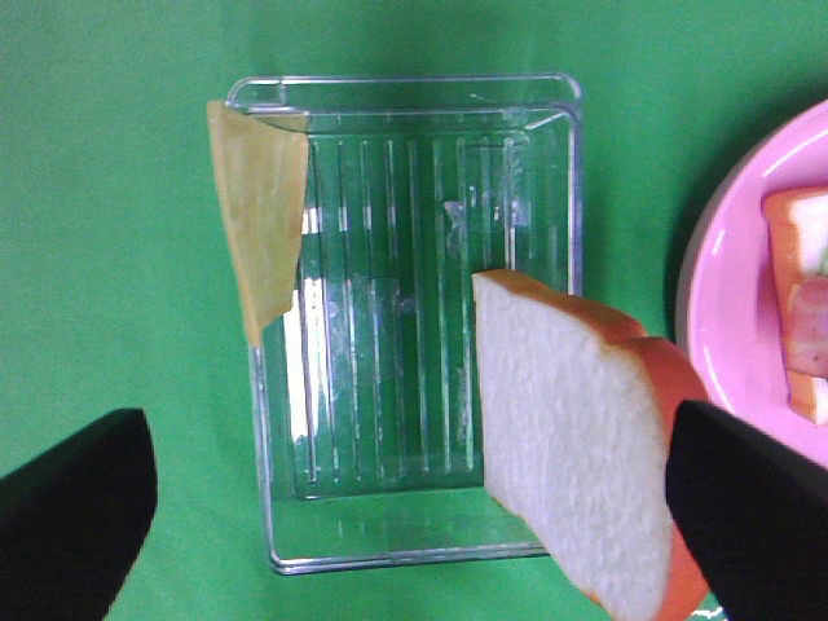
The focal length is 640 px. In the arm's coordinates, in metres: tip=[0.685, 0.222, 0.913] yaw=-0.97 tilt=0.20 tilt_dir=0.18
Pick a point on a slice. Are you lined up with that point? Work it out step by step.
Slice: pixel (795, 212)
Spot straight below the gripper: (371, 281)
Gap right in the image ≈ 0.187 m
Gap up in the image ≈ 0.036 m
Image right, in the arm's axes = (cos(yaw), sin(yaw)) = (cos(-0.97), sin(-0.97)) = (0.565, -0.825)
Image up, in the arm's axes = (-sin(yaw), cos(yaw)) = (0.825, 0.565)
Move = gap right × image right + gap up × image up = 0.187 × (0.565, -0.825) + 0.036 × (0.825, 0.565) = (0.135, -0.134) m
Target = tip + move = (0.685, 0.222) + (0.135, -0.134) = (0.820, 0.088) m
Length of the move = √(0.135² + (-0.134)²) = 0.190 m
Lined up (within 0.02 m)? 0.190 ≥ 0.02, so no
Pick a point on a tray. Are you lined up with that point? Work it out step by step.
Tray: pixel (444, 180)
Spot straight below the gripper: (371, 281)
Gap right in the image ≈ 0.033 m
Gap up in the image ≈ 0.048 m
Image right, in the arm's axes = (cos(yaw), sin(yaw)) = (cos(-0.97), sin(-0.97)) = (0.565, -0.825)
Image up, in the arm's axes = (-sin(yaw), cos(yaw)) = (0.825, 0.565)
Move = gap right × image right + gap up × image up = 0.033 × (0.565, -0.825) + 0.048 × (0.825, 0.565) = (0.058, 0.000) m
Target = tip + move = (0.685, 0.222) + (0.058, 0.000) = (0.743, 0.222) m
Length of the move = √(0.058² + 0.000²) = 0.058 m
Lined up (within 0.02 m)? 0.058 ≥ 0.02, so no
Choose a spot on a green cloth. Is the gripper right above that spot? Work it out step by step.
Green cloth: pixel (122, 316)
Spot straight below the gripper: (371, 281)
Gap right in the image ≈ -0.113 m
Gap up in the image ≈ -0.017 m
Image right, in the arm's axes = (cos(yaw), sin(yaw)) = (cos(-0.97), sin(-0.97)) = (0.565, -0.825)
Image up, in the arm's axes = (-sin(yaw), cos(yaw)) = (0.825, 0.565)
Move = gap right × image right + gap up × image up = -0.113 × (0.565, -0.825) + (-0.017) × (0.825, 0.565) = (-0.078, 0.084) m
Target = tip + move = (0.685, 0.222) + (-0.078, 0.084) = (0.607, 0.306) m
Length of the move = √((-0.078)² + 0.084²) = 0.115 m
Lined up (within 0.02 m)? 0.115 ≥ 0.02, so no
